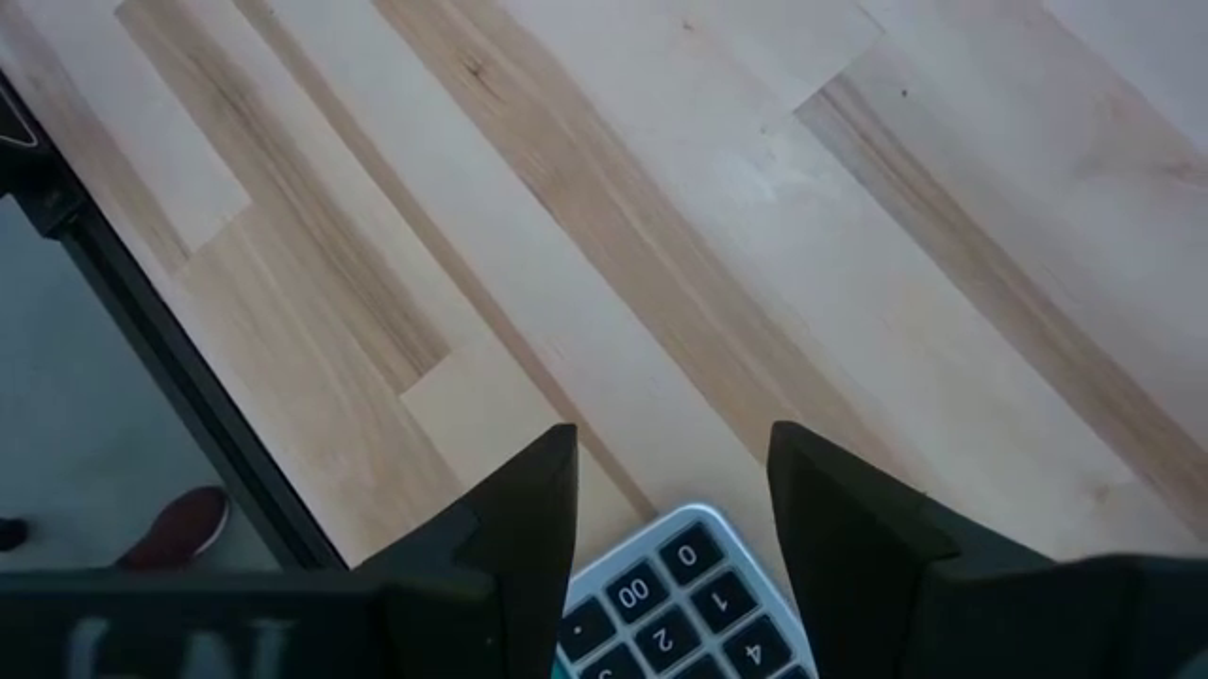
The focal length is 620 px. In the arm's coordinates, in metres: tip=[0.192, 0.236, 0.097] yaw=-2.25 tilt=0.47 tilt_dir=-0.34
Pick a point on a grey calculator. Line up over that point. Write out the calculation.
Grey calculator: pixel (689, 595)
Where the gripper would land: (691, 417)
Offset right in the picture ≈ 0.000 m
Offset up in the picture ≈ -0.055 m
Picture right, in the arm's axes = (cos(yaw), sin(yaw)) = (cos(-2.25), sin(-2.25)) = (-0.628, -0.778)
Picture up, in the arm's axes = (-sin(yaw), cos(yaw)) = (0.778, -0.628)
Move = offset right × picture right + offset up × picture up = 0.000 × (-0.628, -0.778) + (-0.055) × (0.778, -0.628) = (-0.043, 0.035) m
New position = tip + move = (0.192, 0.236) + (-0.043, 0.035) = (0.149, 0.271) m
Length of the move = √((-0.043)² + 0.035²) = 0.055 m
Lined up before moving (within 0.02 m)? 0.055 ≥ 0.02, so no
